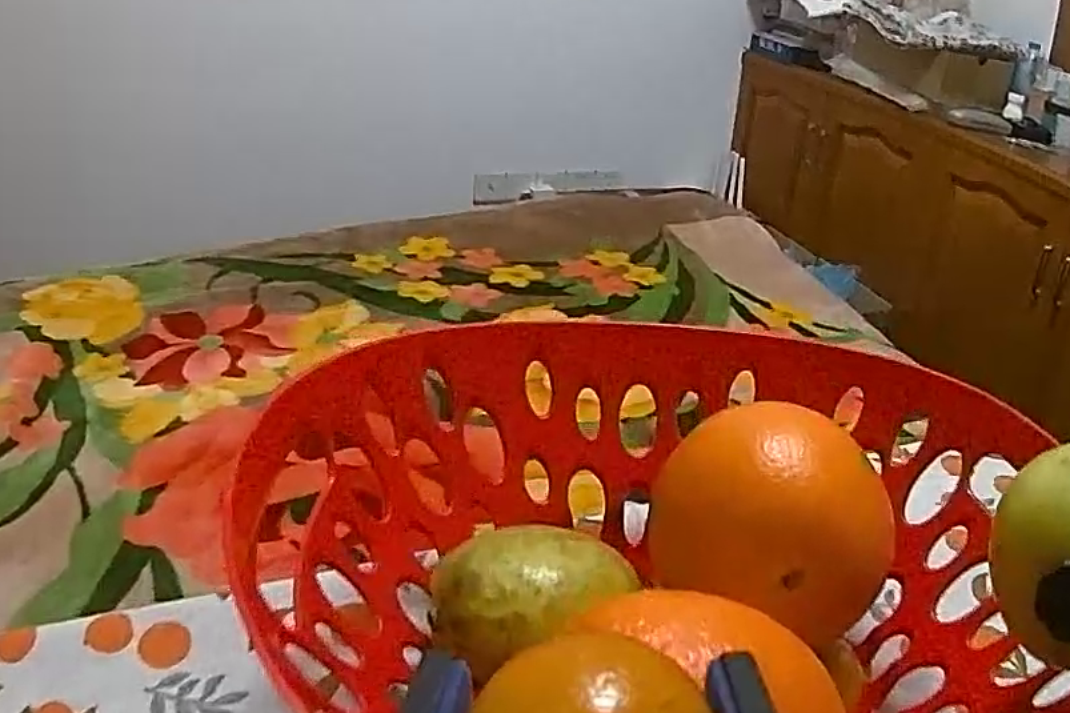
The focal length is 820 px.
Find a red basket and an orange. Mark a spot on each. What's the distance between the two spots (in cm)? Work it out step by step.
Red basket: at (411, 428), depth ≈ 26.9 cm
Orange: at (773, 512), depth ≈ 22.9 cm
Offset across the image ≈ 11.5 cm
Depth offset = 26.9 − 22.9 = 4.0 cm
Straight-line distance = √(offset across the image² + depth offset²) = √(11.5² + 4.0²) = 12.2 cm
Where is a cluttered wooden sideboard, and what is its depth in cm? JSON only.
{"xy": [1025, 272], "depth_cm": 141.3}
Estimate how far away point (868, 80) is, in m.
1.694
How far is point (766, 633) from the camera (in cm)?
20.0
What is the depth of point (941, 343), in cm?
167.3
